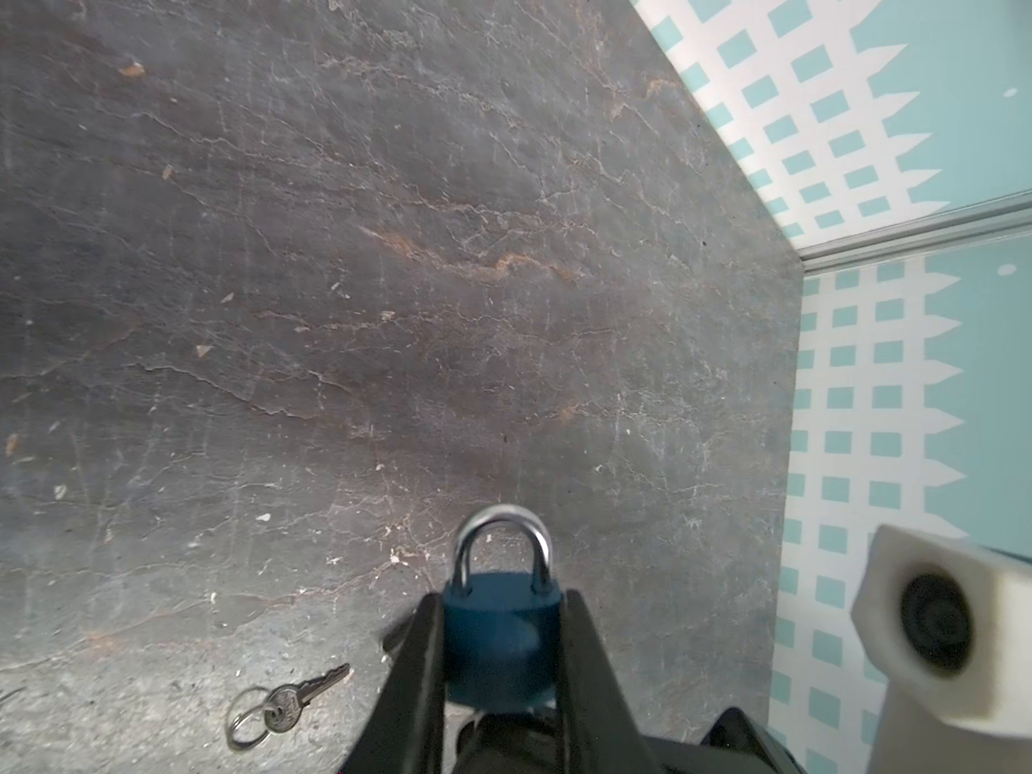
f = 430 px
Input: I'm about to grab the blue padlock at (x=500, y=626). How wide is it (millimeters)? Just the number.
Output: 23
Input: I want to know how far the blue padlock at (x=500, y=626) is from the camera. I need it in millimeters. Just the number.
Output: 83
